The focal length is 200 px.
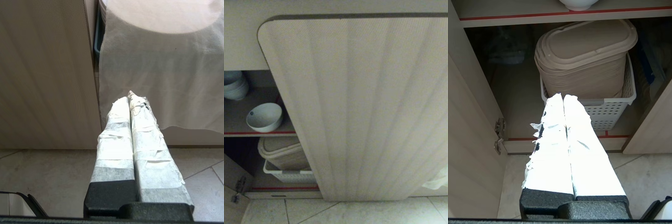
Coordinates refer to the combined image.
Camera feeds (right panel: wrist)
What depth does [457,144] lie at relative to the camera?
37.5 cm

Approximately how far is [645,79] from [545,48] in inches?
13.14

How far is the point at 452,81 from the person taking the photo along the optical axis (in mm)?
356

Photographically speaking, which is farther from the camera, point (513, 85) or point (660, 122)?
point (513, 85)

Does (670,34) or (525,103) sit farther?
(525,103)

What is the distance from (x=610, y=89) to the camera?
1.940 ft

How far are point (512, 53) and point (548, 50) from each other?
1.585ft

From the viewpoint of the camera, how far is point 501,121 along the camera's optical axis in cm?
63.4

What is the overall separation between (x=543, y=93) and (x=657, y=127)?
318 millimetres

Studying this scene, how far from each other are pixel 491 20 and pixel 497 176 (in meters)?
0.439

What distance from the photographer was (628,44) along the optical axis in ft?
1.574

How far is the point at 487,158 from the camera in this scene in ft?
1.729

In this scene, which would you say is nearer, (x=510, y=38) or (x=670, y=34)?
(x=670, y=34)

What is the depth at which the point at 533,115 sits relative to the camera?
759mm

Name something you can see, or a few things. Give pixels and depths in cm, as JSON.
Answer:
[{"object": "basket", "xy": [611, 110], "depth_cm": 60.8}]

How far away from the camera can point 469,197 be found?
0.429m

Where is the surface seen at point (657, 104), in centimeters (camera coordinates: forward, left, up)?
(45.9, -21.3, 1.7)

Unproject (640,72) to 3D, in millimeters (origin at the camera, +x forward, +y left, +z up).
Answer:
(655, -254, 125)
